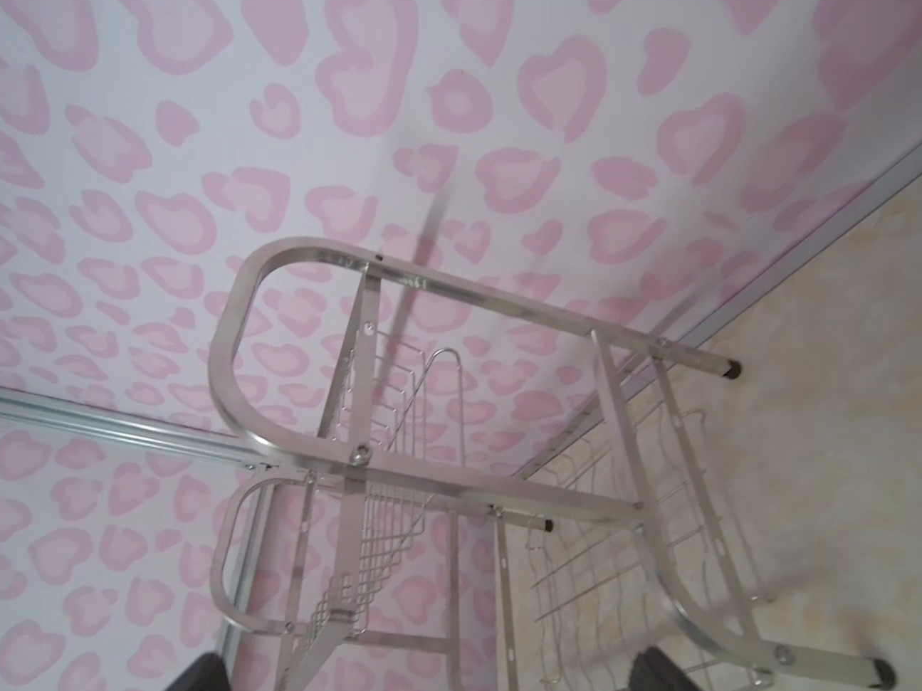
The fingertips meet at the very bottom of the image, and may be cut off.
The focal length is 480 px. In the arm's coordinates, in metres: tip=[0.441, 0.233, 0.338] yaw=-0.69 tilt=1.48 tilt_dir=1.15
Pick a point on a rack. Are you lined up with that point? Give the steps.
Rack: pixel (648, 549)
Where the gripper would land if lowered vertically: right of the image
Error right in the image ≈ -0.093 m
Error up in the image ≈ 0.115 m
Image right, in the arm's axes = (cos(yaw), sin(yaw)) = (cos(-0.69), sin(-0.69)) = (0.771, -0.637)
Image up, in the arm's axes = (-sin(yaw), cos(yaw)) = (0.637, 0.771)
Move = error right × image right + error up × image up = -0.093 × (0.771, -0.637) + 0.115 × (0.637, 0.771) = (0.002, 0.148) m
Target = tip + move = (0.441, 0.233) + (0.002, 0.148) = (0.443, 0.381) m
Distance to move = √(0.002² + 0.148²) = 0.148 m
Lined up (within 0.02 m)? 0.148 ≥ 0.02, so no
